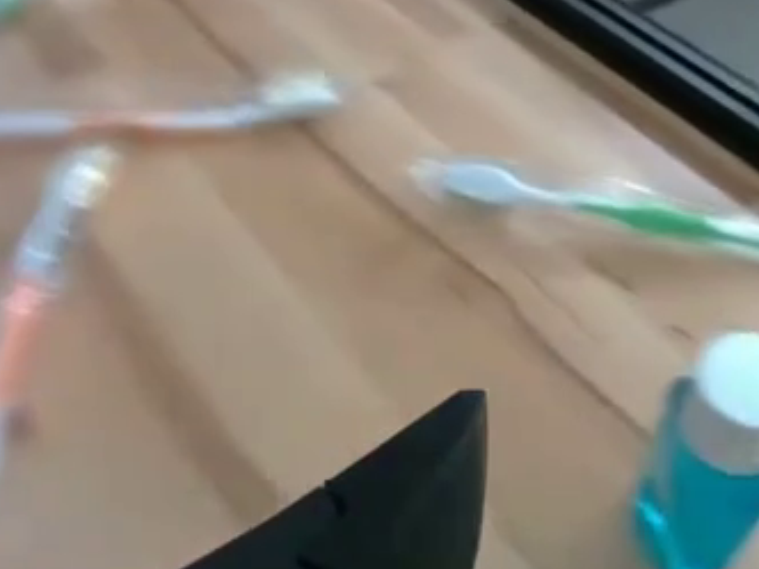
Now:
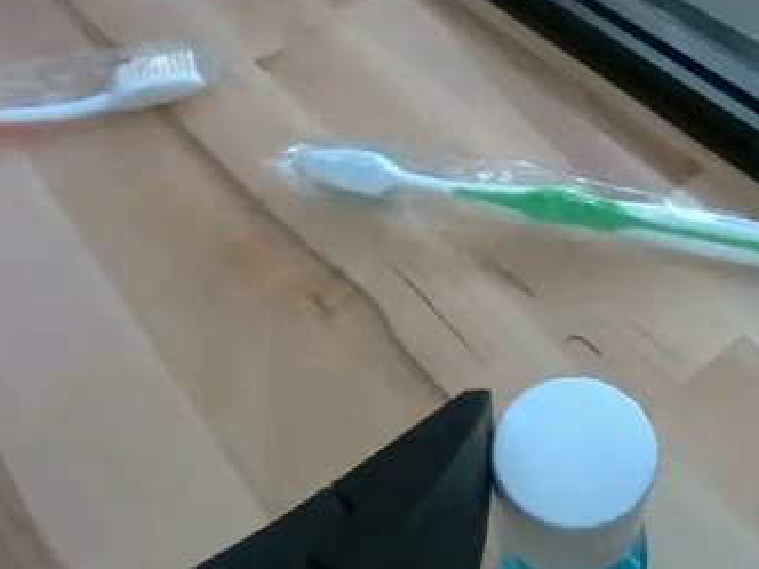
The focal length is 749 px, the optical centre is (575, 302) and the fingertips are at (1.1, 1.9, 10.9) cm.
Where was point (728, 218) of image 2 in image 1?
out of view
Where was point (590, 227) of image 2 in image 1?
[684, 238]
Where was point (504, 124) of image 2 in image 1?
[597, 148]
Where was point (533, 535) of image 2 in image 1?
[714, 428]
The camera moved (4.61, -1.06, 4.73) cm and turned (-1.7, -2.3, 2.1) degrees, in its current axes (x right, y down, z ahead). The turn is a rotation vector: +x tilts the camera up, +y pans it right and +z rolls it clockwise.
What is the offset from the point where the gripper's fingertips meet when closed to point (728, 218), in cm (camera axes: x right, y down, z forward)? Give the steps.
In image 1: out of view, so can't triangulate
Estimated depth ≈ 23.1 cm
Right of the camera = (x - centre x) · depth / focal length = (728 - 575) · 23.1 / 749 = 4.7 cm
Down from the camera = (y - centre y) · depth / focal length = (218 - 302) · 23.1 / 749 = -2.6 cm
Offset = (right, down, depth) - fingertips = (4.7, -2.6, 23.1) - (1.1, 1.9, 10.9) = (3.6, -4.5, 12.2) cm
Between the fingers? no
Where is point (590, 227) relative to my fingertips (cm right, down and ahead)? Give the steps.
In image 1: (684, 238)
Lens distortion: small
Corrected for the turn = (684, 238) rotated by (1.7, 2.3, -2.1) degrees = (712, 211)
Parallax in x = 712 - 590 = 122 px
Pixels from centre = 712 - 575 = 137 px
Depth = (focal length · move right - pixels from centre · move ahead) / parallax = (749 · 4.61 - 137 · 4.73) / 122 = (3452.89 - 648.01) / 122 = 2804.88 / 122 = 23.0 cm
Right of the camera = (x - centre x) · depth / focal length = (590 - 575) · 23.0 / 749 = 0.5 cm
Down from the camera = (y - centre y) · depth / focal length = (227 - 302) · 23.0 / 749 = -2.3 cm
Offset = (right, down, depth) - fingertips = (0.5, -2.3, 23.0) - (1.1, 1.9, 10.9) = (-0.6, -4.2, 12.1) cm
Between the fingers? no
